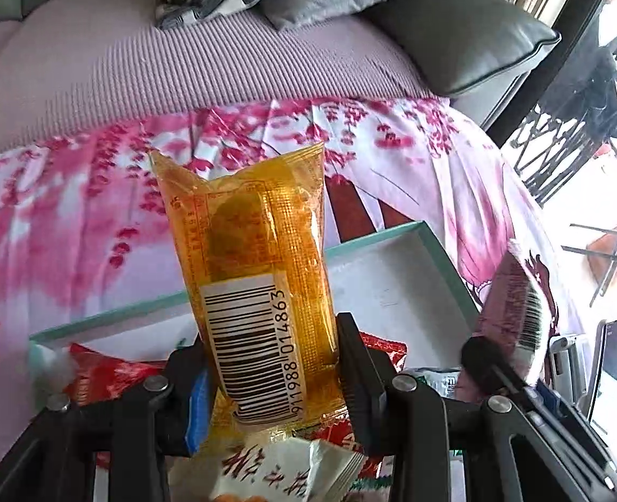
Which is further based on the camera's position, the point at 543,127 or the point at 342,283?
the point at 543,127

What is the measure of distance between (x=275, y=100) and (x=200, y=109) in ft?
0.26

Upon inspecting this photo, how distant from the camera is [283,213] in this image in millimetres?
91

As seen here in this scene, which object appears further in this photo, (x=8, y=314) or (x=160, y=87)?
(x=160, y=87)

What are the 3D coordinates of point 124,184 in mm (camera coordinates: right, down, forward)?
(-146, -53, 231)

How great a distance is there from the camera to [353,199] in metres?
0.28

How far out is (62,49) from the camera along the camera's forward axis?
0.29 meters

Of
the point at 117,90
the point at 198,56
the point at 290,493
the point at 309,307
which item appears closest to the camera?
the point at 309,307

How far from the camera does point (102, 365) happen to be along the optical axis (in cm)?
13.2

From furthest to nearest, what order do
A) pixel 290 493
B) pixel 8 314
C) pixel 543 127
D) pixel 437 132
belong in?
pixel 543 127
pixel 437 132
pixel 8 314
pixel 290 493

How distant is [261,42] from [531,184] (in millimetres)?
1265

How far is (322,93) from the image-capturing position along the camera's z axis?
0.35m

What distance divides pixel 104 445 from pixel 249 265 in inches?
2.44

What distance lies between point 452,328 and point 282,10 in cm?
43.0

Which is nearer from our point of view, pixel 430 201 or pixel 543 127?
pixel 430 201

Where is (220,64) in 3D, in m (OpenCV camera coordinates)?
(-0.096, -0.212, 0.323)

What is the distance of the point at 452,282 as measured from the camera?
0.23 m

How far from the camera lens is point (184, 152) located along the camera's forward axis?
260 mm

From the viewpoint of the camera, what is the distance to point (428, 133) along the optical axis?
35.2cm

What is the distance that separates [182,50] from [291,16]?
0.520ft

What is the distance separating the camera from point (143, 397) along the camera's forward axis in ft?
0.22

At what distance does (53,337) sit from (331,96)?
14.24 inches

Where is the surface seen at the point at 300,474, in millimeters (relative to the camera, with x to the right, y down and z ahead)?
(-1, 111, 137)
